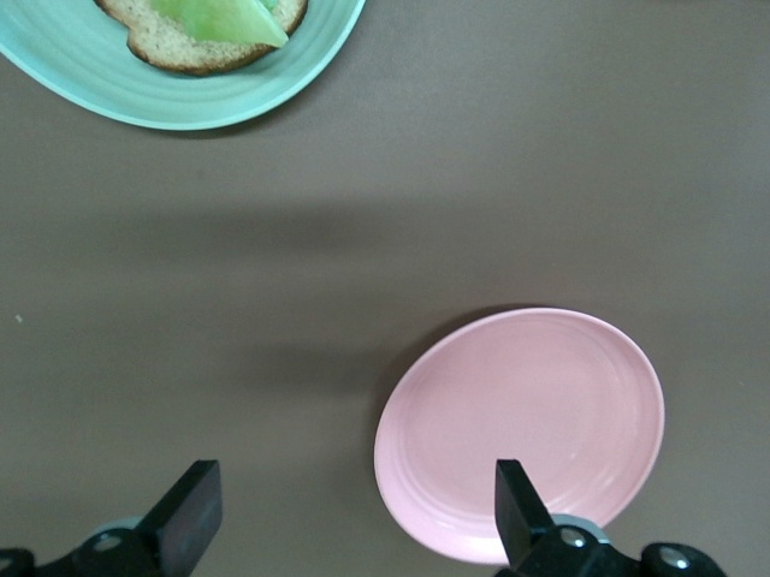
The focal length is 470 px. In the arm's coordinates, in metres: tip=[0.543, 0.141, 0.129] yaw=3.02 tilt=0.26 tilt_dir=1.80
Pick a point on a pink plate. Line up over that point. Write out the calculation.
Pink plate: pixel (521, 434)
Going straight down, the gripper lands at: (351, 322)
Error right in the picture ≈ 0.117 m
Error up in the picture ≈ -0.093 m
Picture right, in the arm's axes = (cos(yaw), sin(yaw)) = (cos(3.02), sin(3.02)) = (-0.993, 0.121)
Picture up, in the arm's axes = (-sin(yaw), cos(yaw)) = (-0.121, -0.993)
Move = error right * picture right + error up * picture up = 0.117 * (-0.993, 0.121) + (-0.093) * (-0.121, -0.993) = (-0.105, 0.107) m
New position = tip + move = (0.543, 0.141) + (-0.105, 0.107) = (0.438, 0.248) m
Length of the move = sqrt((-0.105)^2 + 0.107^2) = 0.150 m
Already lined up (within 0.02 m)? 0.150 >= 0.02, so no
